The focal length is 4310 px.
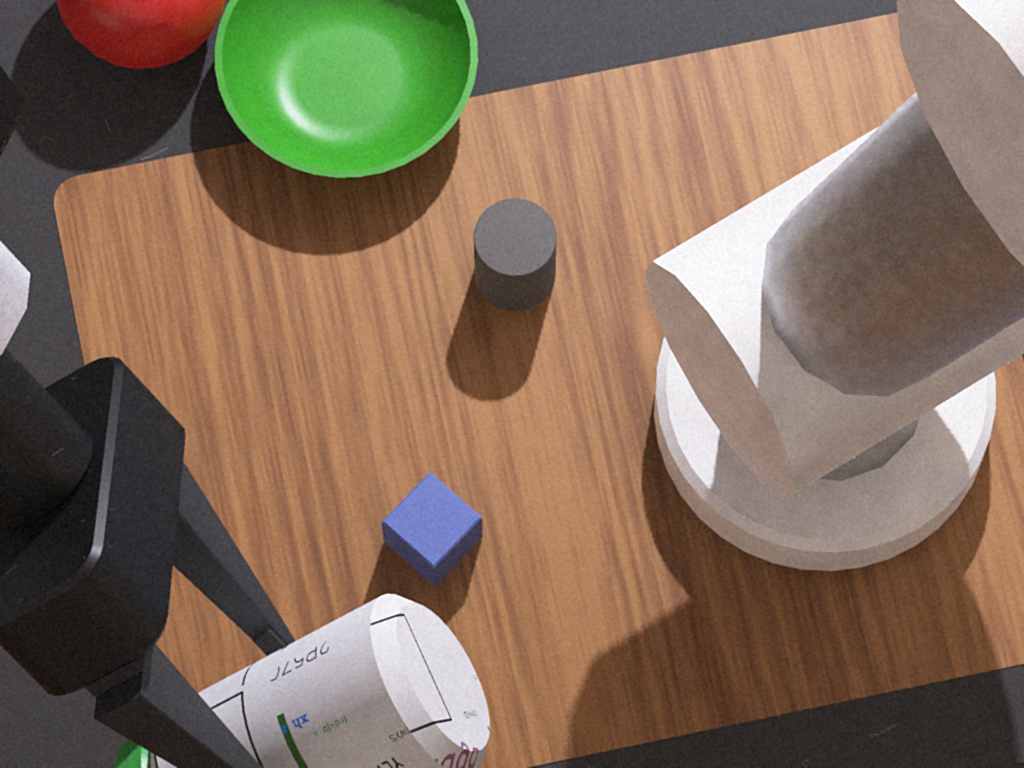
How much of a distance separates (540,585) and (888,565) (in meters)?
0.142

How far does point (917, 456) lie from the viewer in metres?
1.730

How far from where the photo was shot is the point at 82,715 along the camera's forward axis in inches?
68.25

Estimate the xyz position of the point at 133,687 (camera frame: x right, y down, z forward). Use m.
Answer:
(-0.117, 0.094, 1.333)

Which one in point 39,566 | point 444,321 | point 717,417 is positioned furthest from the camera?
point 444,321

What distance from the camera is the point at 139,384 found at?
54.88 inches

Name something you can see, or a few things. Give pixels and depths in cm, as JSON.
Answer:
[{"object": "cylinder", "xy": [515, 254], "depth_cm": 174.9}, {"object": "bowl", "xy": [345, 78], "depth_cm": 181.5}]

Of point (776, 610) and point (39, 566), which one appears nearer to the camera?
point (39, 566)

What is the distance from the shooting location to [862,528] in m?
1.721

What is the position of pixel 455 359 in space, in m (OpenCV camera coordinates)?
(-0.023, -0.010, 1.780)

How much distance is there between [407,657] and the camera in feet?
4.567

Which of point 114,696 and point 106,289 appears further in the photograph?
point 106,289

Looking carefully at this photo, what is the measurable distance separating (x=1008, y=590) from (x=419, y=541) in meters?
0.240

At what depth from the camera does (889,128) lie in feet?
4.536

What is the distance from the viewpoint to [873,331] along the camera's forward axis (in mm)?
1481

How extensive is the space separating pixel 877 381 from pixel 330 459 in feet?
0.955

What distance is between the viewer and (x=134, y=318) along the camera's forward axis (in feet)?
5.860

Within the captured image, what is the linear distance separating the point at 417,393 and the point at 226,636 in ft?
0.422
